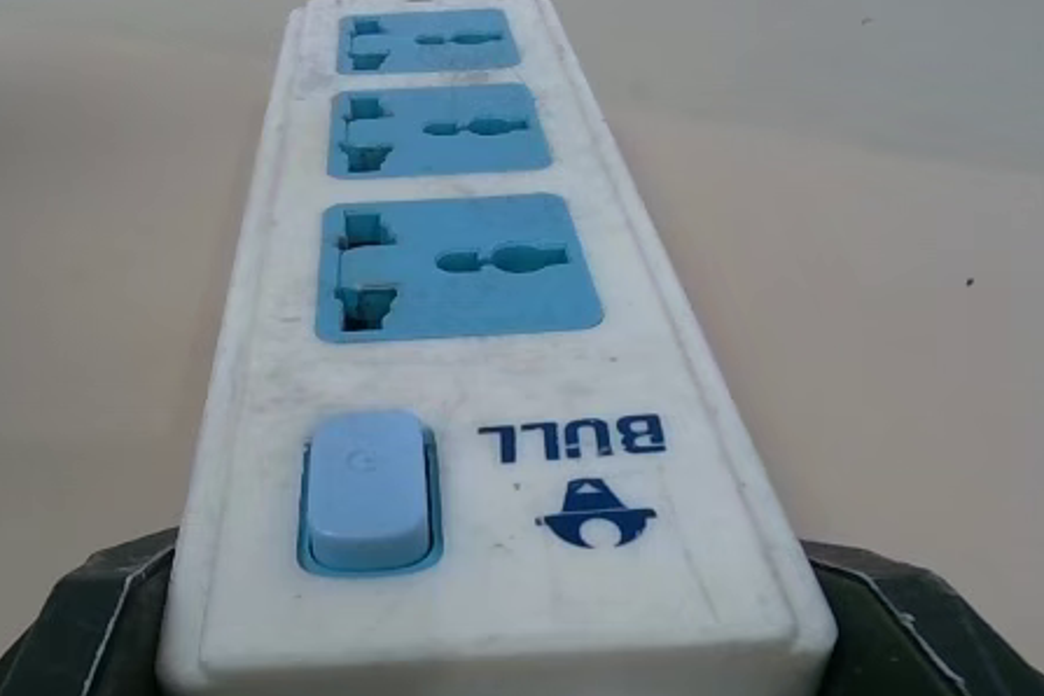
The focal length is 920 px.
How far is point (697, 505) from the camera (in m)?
0.081
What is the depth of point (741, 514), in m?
0.080
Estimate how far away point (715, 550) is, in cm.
7.7
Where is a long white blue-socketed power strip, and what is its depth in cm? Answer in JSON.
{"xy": [493, 573], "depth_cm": 7.7}
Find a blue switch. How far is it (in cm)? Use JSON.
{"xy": [370, 496], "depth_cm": 7.9}
